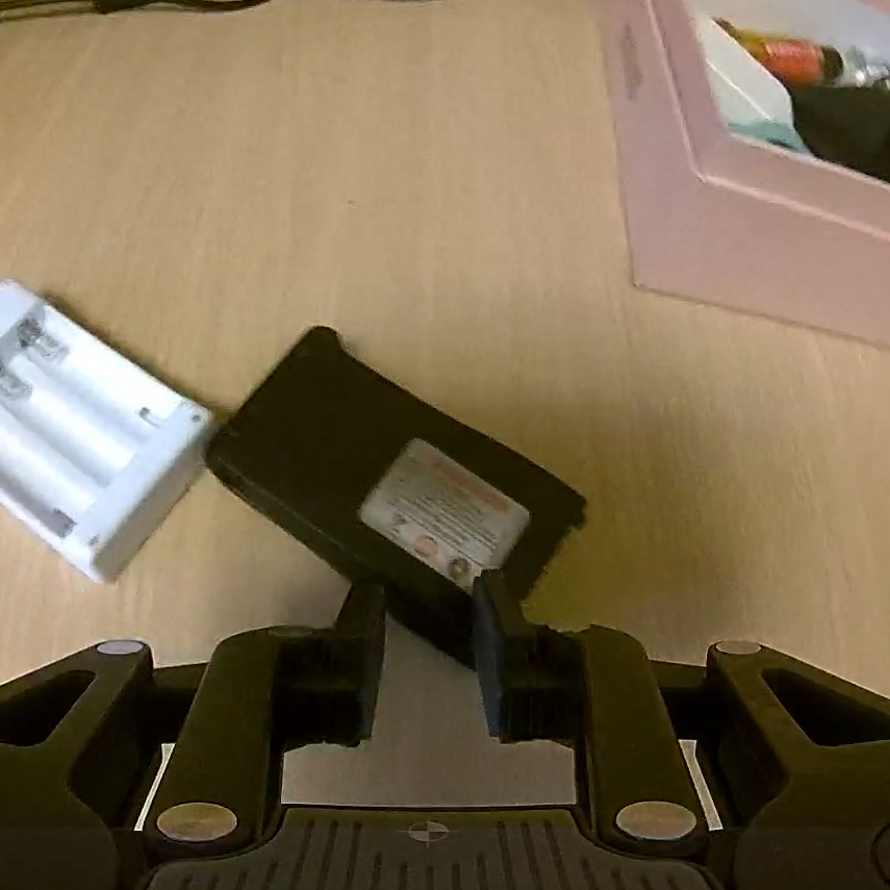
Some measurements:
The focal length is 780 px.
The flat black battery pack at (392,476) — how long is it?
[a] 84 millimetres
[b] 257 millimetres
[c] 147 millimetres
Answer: a
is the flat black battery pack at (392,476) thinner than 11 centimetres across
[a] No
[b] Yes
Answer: b
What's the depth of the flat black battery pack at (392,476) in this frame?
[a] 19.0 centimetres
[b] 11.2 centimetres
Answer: a
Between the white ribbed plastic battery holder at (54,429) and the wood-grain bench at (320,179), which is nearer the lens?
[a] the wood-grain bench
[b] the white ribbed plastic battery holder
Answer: b
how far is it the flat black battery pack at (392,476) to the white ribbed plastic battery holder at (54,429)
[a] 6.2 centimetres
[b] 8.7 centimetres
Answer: b
